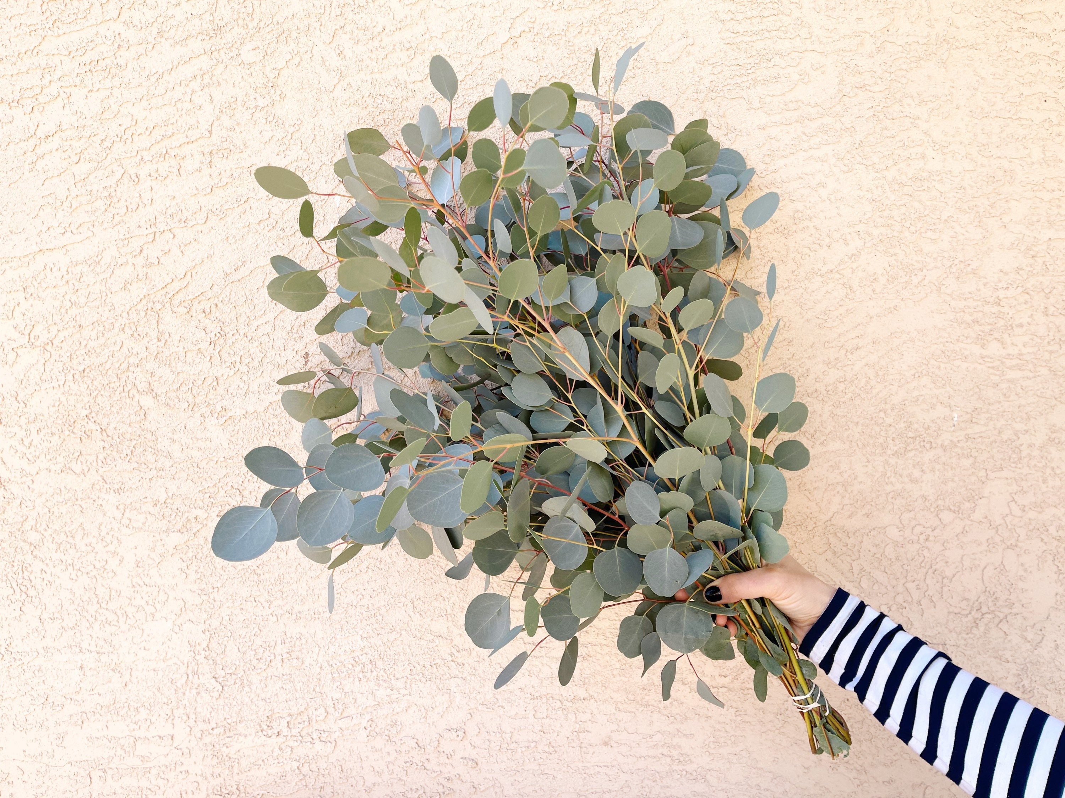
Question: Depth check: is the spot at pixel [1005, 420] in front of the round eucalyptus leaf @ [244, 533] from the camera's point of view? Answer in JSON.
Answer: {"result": false}

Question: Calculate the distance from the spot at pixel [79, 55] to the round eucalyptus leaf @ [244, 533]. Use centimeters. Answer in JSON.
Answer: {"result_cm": 61.2}

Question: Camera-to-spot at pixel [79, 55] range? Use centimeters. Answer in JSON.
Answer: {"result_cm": 85.4}

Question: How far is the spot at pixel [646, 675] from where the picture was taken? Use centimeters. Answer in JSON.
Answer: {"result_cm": 97.1}

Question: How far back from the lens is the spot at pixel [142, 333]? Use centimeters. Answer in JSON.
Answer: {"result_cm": 89.2}

